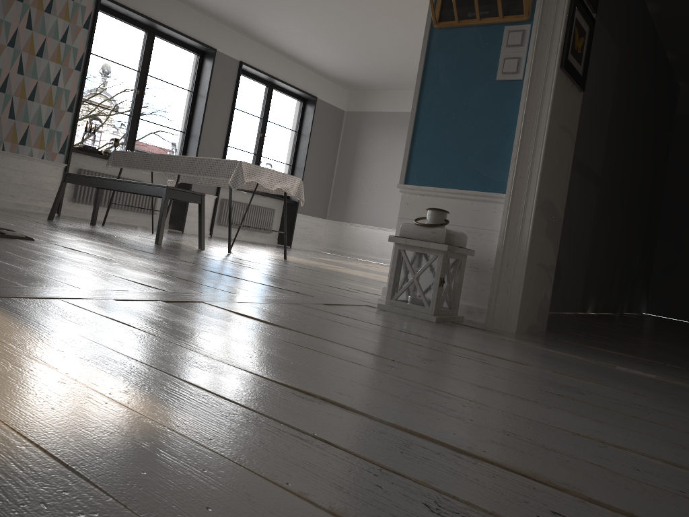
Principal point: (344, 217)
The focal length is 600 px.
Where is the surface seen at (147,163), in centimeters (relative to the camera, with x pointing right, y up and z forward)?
(-190, 52, 573)

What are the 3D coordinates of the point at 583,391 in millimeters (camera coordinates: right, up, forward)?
(595, -431, 1480)

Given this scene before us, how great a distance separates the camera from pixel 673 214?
25.0ft

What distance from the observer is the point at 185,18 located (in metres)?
7.95

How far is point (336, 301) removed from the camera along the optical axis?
257 cm

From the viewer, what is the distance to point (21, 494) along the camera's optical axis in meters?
0.53

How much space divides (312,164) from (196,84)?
8.74ft

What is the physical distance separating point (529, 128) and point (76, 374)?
221 centimetres

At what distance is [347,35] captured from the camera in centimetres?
801

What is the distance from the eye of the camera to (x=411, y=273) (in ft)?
8.35

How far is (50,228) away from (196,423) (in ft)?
13.1

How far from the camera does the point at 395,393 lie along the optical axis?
1.13 meters

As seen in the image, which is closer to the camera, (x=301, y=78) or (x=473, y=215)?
(x=473, y=215)

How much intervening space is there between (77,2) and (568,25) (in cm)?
599

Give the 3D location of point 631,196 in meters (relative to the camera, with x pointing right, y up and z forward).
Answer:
(2.97, 0.22, 6.17)

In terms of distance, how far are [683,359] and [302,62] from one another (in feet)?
26.1

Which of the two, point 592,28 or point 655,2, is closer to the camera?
point 592,28

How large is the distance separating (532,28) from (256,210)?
7403 mm

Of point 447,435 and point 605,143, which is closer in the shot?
point 447,435

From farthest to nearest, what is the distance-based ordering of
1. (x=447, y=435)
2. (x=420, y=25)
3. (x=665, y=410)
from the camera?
(x=420, y=25) > (x=665, y=410) > (x=447, y=435)

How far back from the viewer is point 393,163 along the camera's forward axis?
33.5 ft

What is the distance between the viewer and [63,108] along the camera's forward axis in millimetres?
6775

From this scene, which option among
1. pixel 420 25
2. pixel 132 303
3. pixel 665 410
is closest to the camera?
pixel 665 410
